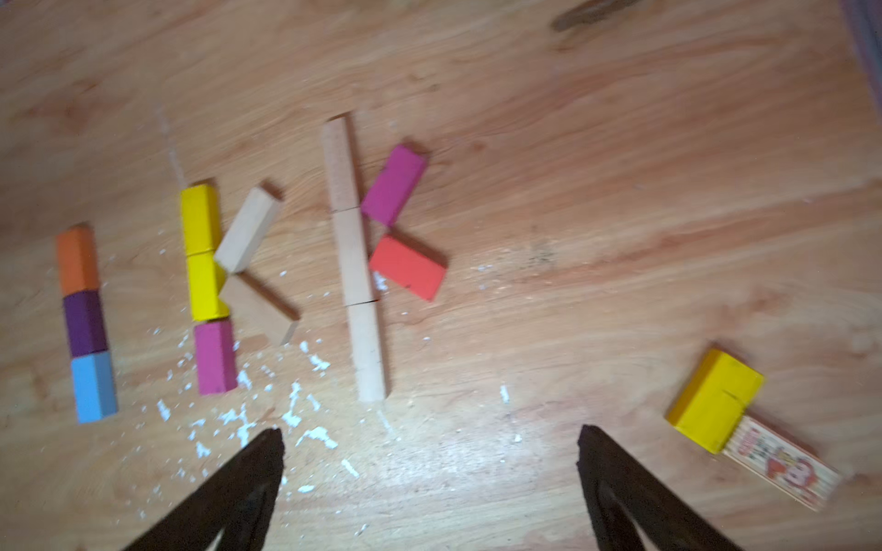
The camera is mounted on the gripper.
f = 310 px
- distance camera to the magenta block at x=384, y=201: 26.1 cm
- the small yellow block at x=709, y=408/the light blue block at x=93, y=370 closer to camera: The small yellow block
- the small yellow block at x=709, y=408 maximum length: 5.9 cm
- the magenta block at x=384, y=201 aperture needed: 3.1 cm
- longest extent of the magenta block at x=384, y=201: 6.1 cm
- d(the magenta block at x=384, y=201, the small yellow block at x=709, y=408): 27.6 cm
